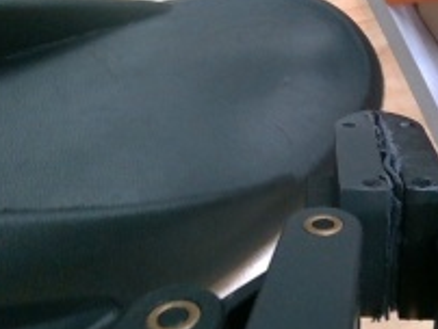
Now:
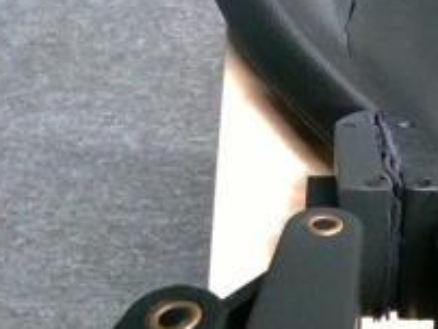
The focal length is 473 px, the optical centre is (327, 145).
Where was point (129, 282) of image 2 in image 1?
out of view
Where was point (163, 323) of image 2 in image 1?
on the gripper
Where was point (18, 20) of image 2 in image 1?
out of view
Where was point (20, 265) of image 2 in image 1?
out of view
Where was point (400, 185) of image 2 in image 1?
on the gripper
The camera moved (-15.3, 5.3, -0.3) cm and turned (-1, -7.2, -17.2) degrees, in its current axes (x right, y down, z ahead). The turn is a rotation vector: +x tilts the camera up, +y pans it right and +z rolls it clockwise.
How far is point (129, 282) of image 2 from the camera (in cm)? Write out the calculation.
In image 1: out of view, so can't triangulate
Depth ≈ 67.0 cm
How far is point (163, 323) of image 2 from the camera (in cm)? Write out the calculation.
In image 1: it moves with the camera, so can't triangulate
Depth ≈ 5.7 cm
